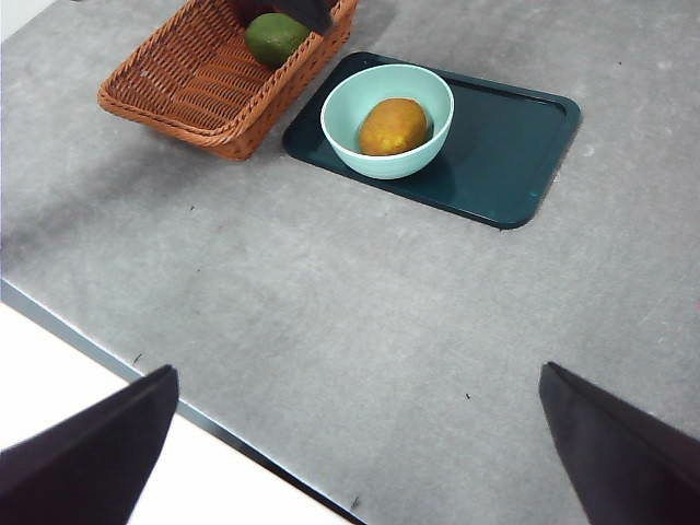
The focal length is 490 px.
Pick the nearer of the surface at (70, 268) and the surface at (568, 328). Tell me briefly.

The surface at (568, 328).

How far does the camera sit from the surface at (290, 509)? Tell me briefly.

340 mm or so.

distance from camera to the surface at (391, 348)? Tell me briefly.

It's about 387 mm away.

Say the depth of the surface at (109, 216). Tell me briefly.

507 mm.

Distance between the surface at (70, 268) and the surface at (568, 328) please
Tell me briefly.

It comes to 451 mm.

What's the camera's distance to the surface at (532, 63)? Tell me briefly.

Roughly 523 mm from the viewpoint.

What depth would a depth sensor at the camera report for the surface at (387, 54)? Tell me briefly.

The depth is 569 mm.

